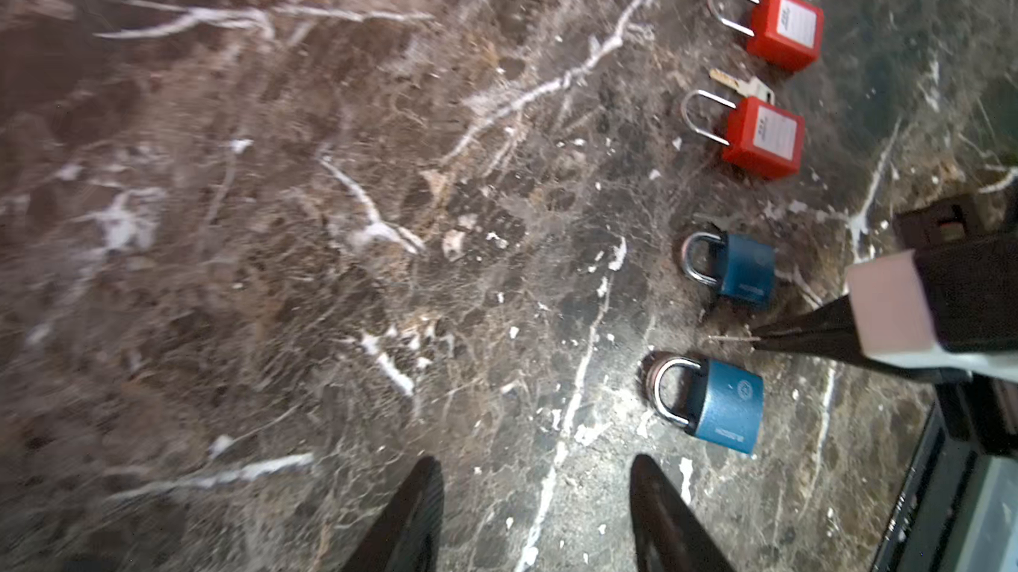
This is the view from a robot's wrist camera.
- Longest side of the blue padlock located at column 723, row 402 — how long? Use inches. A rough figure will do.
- Somewhere around 3 inches.
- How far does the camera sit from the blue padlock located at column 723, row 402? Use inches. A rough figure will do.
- The blue padlock located at column 723, row 402 sits about 9 inches away.
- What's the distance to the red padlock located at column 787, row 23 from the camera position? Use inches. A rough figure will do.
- Close to 11 inches.
